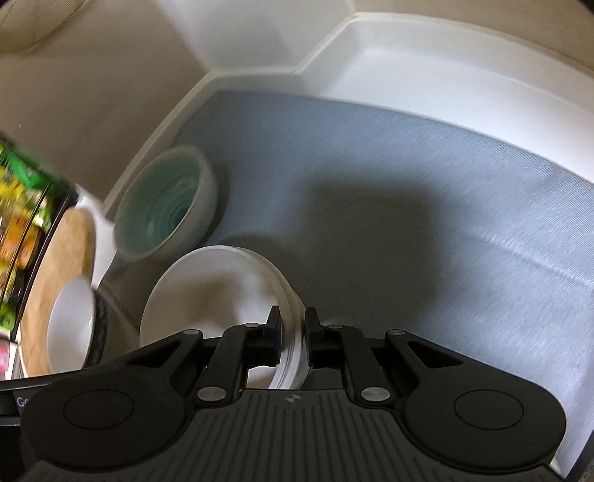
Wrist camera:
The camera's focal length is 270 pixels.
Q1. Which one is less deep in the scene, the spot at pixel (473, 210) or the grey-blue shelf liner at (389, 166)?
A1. The spot at pixel (473, 210)

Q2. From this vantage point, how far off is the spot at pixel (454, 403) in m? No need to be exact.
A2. Approx. 0.05 m

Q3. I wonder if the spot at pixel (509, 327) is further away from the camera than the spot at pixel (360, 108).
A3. No

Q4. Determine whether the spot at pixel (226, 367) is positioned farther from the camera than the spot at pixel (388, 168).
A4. No

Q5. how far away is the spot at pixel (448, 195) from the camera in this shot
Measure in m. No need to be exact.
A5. Approx. 0.18 m

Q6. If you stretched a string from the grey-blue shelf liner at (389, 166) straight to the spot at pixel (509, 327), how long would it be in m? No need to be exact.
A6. Approx. 0.15 m

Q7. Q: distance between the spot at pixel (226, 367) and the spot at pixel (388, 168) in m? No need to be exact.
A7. Approx. 0.19 m

